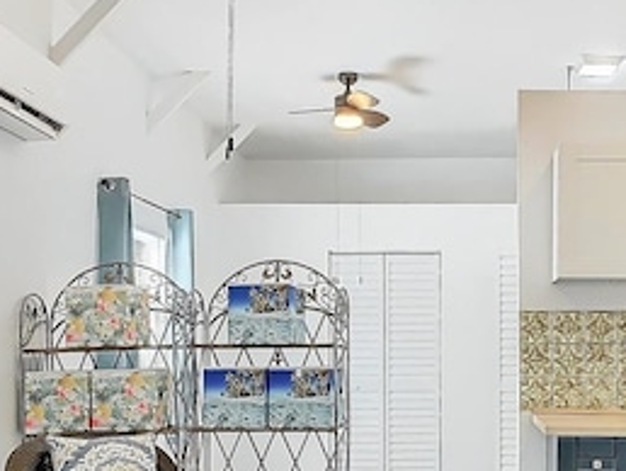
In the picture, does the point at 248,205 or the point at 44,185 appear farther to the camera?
the point at 248,205

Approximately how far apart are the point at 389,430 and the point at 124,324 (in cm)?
342

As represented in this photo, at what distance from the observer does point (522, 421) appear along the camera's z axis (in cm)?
400

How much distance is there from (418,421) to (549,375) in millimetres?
3005

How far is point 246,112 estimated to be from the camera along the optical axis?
22.3ft

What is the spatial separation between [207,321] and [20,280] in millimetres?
827

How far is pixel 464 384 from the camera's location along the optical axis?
22.7ft

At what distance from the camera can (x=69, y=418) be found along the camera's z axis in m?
3.94

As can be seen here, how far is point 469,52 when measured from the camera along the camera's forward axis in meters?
5.26

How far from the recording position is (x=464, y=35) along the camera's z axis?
5.00 meters

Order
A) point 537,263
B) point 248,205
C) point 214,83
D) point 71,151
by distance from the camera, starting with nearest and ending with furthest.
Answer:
point 537,263, point 71,151, point 214,83, point 248,205

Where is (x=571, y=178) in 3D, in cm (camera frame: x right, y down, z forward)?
(110, -25, 386)

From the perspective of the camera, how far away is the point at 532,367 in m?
4.08

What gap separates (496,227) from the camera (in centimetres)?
700

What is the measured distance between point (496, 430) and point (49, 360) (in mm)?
3679

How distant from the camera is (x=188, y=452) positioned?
442 centimetres

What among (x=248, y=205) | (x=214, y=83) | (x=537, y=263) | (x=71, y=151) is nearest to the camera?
(x=537, y=263)

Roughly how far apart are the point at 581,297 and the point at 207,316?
5.88ft

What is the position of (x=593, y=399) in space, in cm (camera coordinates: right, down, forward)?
(129, 74, 402)

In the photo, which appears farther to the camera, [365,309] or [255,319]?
[365,309]

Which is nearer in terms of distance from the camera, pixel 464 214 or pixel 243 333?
pixel 243 333

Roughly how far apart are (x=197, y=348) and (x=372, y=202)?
3.76 metres

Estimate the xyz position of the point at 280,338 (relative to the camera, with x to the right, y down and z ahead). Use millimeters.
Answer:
(-141, 463, 4106)
